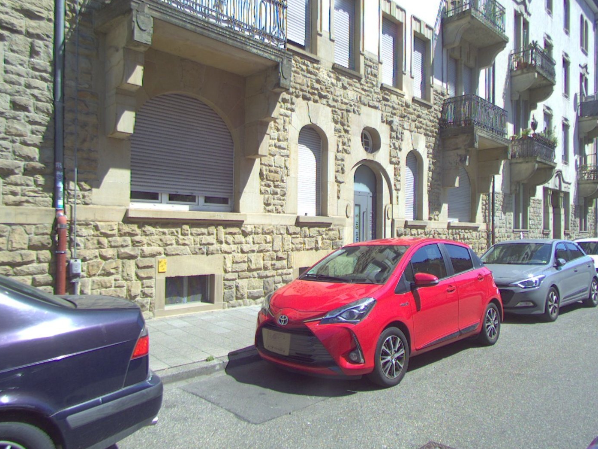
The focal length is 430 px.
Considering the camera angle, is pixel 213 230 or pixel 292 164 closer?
pixel 213 230

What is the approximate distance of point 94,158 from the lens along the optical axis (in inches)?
246

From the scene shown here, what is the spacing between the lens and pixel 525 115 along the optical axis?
19.9m

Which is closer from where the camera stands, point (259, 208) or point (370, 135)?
point (259, 208)

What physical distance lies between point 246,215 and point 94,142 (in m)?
3.01

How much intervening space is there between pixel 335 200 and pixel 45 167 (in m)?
6.29

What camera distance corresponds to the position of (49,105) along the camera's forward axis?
579 cm

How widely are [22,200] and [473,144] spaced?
12.2 metres

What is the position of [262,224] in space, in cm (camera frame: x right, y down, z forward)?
(-76, 0, 855)

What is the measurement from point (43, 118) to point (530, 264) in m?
8.61

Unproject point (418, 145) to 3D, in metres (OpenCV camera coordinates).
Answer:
(3.49, -2.25, 12.83)

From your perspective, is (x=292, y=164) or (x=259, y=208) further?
(x=292, y=164)

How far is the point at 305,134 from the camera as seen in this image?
32.2 feet

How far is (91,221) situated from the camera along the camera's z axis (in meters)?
6.21

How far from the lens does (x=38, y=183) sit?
18.8 feet

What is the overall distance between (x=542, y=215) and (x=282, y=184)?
54.5ft

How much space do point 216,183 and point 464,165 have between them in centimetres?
924

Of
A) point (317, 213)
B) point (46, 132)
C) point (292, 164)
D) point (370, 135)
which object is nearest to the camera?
point (46, 132)

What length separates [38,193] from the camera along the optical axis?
5.75 m

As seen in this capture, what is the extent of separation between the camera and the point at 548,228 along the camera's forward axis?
2125 centimetres

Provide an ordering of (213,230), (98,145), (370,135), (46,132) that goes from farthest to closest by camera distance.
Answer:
(370,135) → (213,230) → (98,145) → (46,132)

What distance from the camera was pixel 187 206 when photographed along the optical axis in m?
7.68

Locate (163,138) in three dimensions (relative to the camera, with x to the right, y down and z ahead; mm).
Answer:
(-2379, -1438, 7290)
